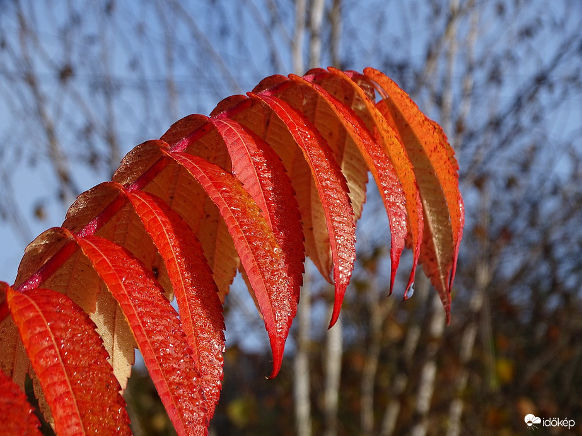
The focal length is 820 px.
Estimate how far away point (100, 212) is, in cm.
27.2
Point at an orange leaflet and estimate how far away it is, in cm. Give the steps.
Location: (430, 179)
Edge pixels: (383, 74), (447, 312)
Apparent size = √((447 − 383)² + (312 − 74)²) = 246 px
Real size ≈ 8.8 cm
Depth = focal length × real size / apparent size = 820 × 8.8 / 246 = 29.3 cm
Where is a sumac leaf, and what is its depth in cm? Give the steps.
Location: (250, 247)
Edge pixels: (197, 156), (280, 366)
Apparent size = √((280 − 197)² + (366 − 156)²) = 226 px
Real size ≈ 6.8 cm
Depth = focal length × real size / apparent size = 820 × 6.8 / 226 = 24.7 cm
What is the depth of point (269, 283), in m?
0.24
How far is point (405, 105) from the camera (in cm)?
28.9
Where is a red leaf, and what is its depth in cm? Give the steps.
Location: (325, 189)
Edge pixels: (266, 91), (336, 320)
Apparent size = √((336 − 266)² + (320 − 91)²) = 239 px
Real size ≈ 7.7 cm
Depth = focal length × real size / apparent size = 820 × 7.7 / 239 = 26.4 cm
